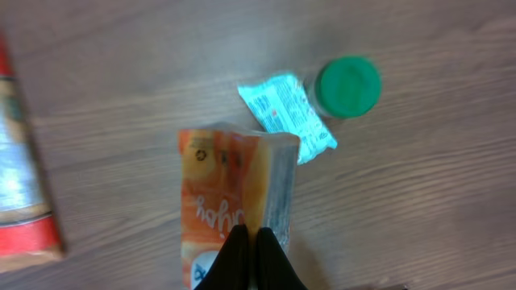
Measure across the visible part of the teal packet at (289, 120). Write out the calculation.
Real span ~ 11.7 cm
Edges: (266, 81), (312, 158)
Apparent span = sqrt((312 - 266)**2 + (158 - 81)**2) = 90 px
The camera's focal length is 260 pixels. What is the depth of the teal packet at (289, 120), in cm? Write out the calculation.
Distance from the camera = focal length * real span / apparent span = 260 * 11.7 / 90 = 33.8 cm
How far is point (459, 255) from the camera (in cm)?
39.2
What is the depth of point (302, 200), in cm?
37.0
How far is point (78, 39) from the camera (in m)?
0.33
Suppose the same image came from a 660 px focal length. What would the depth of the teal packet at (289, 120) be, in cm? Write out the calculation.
Distance from the camera = focal length * real span / apparent span = 660 * 11.7 / 90 = 85.8 cm
